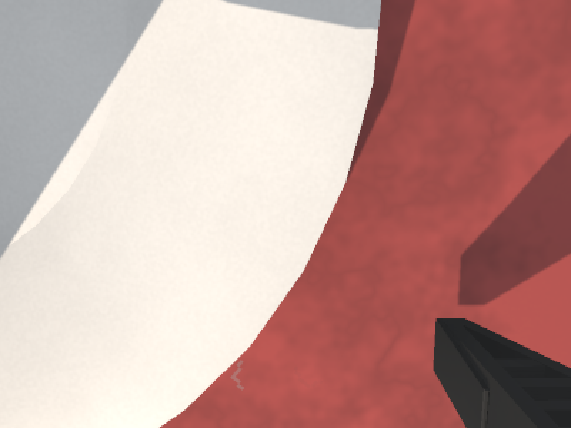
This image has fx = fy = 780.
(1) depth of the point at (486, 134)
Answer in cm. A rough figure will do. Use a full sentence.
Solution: The point at (486, 134) appears at a camera distance of 14 cm.
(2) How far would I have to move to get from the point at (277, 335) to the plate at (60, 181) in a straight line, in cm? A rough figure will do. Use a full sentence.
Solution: The distance of the point at (277, 335) from the plate at (60, 181) is about 5 cm.
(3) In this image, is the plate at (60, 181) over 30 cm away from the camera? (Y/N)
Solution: N
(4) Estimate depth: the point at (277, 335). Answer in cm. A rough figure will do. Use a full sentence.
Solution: The z-distance from the camera to the point at (277, 335) is 15 cm.
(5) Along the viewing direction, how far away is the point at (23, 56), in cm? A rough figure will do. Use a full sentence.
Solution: The point at (23, 56) lies at roughly 13 cm from the camera.
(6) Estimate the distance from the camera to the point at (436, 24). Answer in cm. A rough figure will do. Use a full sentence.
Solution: The camera is separated from the point at (436, 24) by 14 cm.
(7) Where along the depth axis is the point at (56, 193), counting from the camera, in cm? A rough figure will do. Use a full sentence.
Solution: The estimated depth of the point at (56, 193) from the camera is 13 cm.
